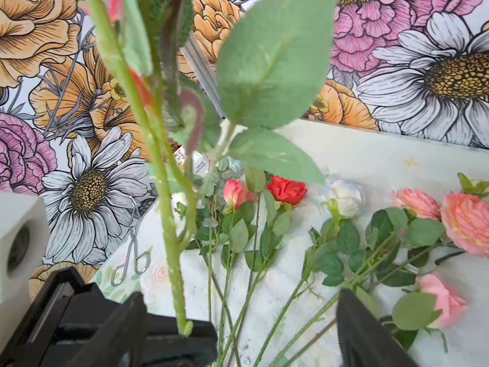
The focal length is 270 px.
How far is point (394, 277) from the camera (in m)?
0.40
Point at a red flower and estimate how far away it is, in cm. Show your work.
Position in the image: (288, 191)
Edges: (267, 187), (305, 195)
Apparent span = √((305 - 267)² + (195 - 187)²) = 39 px
Actual span ≈ 7.4 cm
Distance = focal length · actual span / apparent span = 270 · 7.4 / 39 = 51.2 cm
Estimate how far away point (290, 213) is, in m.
0.51
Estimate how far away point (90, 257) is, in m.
0.71
